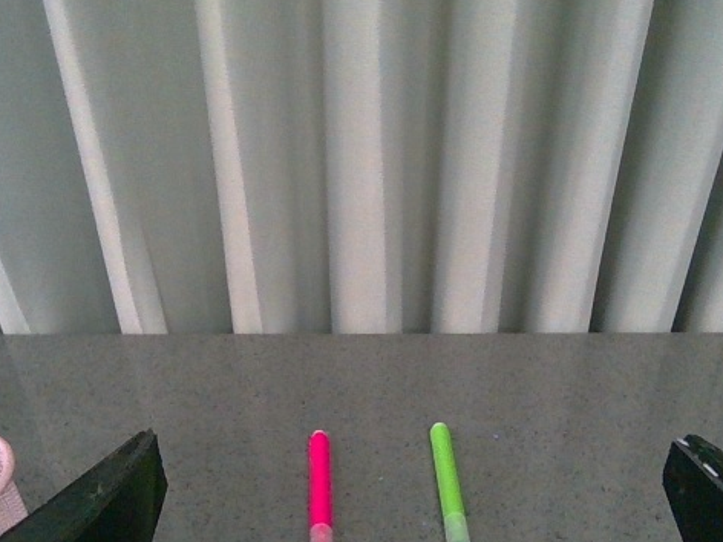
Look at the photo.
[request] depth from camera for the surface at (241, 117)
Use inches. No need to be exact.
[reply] about 22 in
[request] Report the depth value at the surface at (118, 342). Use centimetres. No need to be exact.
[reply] about 65 cm
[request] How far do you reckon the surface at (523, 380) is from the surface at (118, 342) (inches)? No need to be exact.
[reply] about 17 in
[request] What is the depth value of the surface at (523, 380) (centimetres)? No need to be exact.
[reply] about 58 cm
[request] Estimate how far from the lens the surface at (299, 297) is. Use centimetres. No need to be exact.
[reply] about 69 cm
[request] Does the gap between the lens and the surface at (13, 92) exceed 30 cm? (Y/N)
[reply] Y
